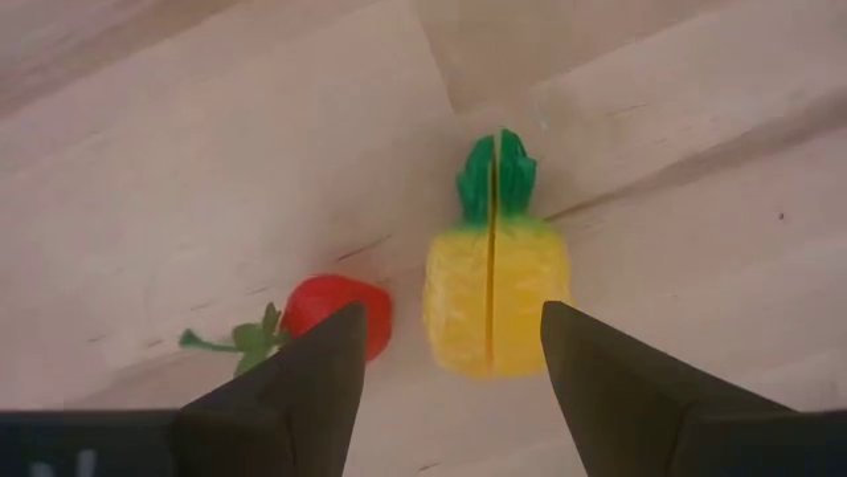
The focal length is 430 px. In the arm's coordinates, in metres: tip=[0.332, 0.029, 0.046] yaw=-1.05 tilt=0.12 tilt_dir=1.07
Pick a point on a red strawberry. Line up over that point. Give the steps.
Red strawberry: at (323, 294)
Going straight down, the gripper lands at: (458, 284)
Offset right in the picture: about -0.045 m
Offset up in the picture: about -0.010 m
Picture right, in the arm's axes = (cos(yaw), sin(yaw)) = (cos(-1.05), sin(-1.05)) = (0.498, -0.867)
Picture up, in the arm's axes = (-sin(yaw), cos(yaw)) = (0.867, 0.498)
Move = offset right * picture right + offset up * picture up = -0.045 * (0.498, -0.867) + (-0.010) * (0.867, 0.498) = (-0.031, 0.034) m
New position = tip + move = (0.332, 0.029) + (-0.031, 0.034) = (0.301, 0.063) m
Distance to move = sqrt((-0.031)^2 + 0.034^2) = 0.046 m
Lined up already (within 0.02 m)? 0.046 >= 0.02, so no
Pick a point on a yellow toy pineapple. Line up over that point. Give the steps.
Yellow toy pineapple: at (494, 286)
Going straight down, the gripper lands at: (458, 284)
Offset right in the picture: about 0.011 m
Offset up in the picture: about 0.001 m
Picture right, in the arm's axes = (cos(yaw), sin(yaw)) = (cos(-1.05), sin(-1.05)) = (0.498, -0.867)
Picture up, in the arm's axes = (-sin(yaw), cos(yaw)) = (0.867, 0.498)
Move = offset right * picture right + offset up * picture up = 0.011 * (0.498, -0.867) + 0.001 * (0.867, 0.498) = (0.006, -0.009) m
New position = tip + move = (0.332, 0.029) + (0.006, -0.009) = (0.338, 0.020) m
Distance to move = sqrt(0.006^2 + (-0.009)^2) = 0.011 m
Lined up already (within 0.02 m)? 0.011 < 0.02, so yes
